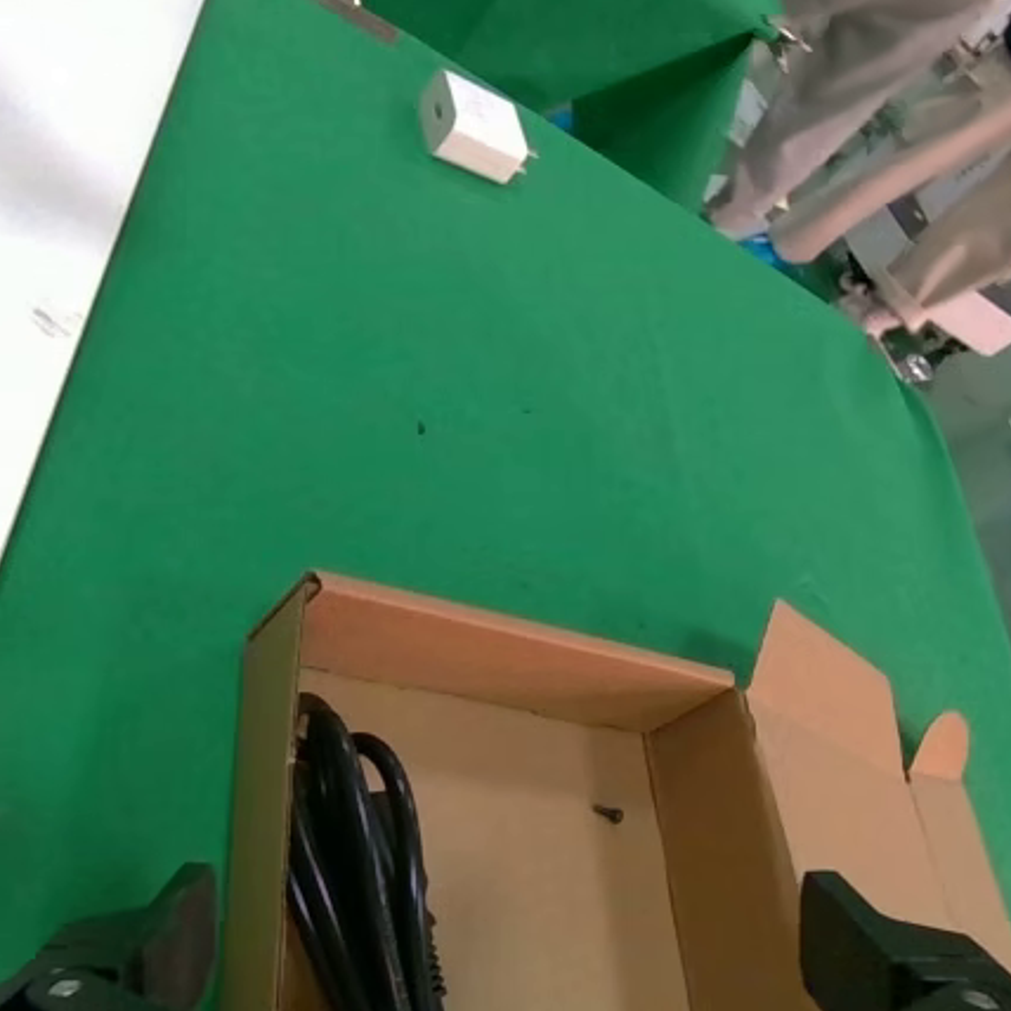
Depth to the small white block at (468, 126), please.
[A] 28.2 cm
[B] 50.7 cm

[B] 50.7 cm

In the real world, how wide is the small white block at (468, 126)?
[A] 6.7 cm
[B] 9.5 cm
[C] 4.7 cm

[A] 6.7 cm

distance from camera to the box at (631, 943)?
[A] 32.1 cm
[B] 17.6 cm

[A] 32.1 cm

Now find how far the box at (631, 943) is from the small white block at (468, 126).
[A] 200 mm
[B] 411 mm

[B] 411 mm

